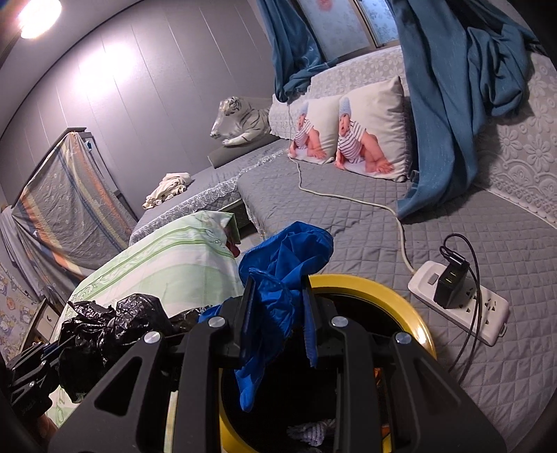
Who's closer to the camera, the blue plastic bag at 289,265 or the spot at 453,249?
(a) the spot at 453,249
(b) the blue plastic bag at 289,265
b
Depth difference? the spot at 154,74 vs. the spot at 305,221.
(a) 22.7 centimetres
(b) 46.7 centimetres
(c) 95.8 centimetres
(d) 11.1 centimetres
c
I want to know how far the grey quilted bed at 348,216 is from the camera.
(a) 37.1 centimetres
(b) 59.0 centimetres
b
What is the true 3D distance from the spot at 197,296 to the spot at 453,249?
(a) 111.0 centimetres
(b) 53.6 centimetres
b
Tell me the distance between the camera and the spot at 157,65.
(a) 34.4 centimetres
(b) 156.2 centimetres
(c) 73.3 centimetres
b
The spot at 197,296 further away than the spot at 170,138?
(a) Yes
(b) No
b
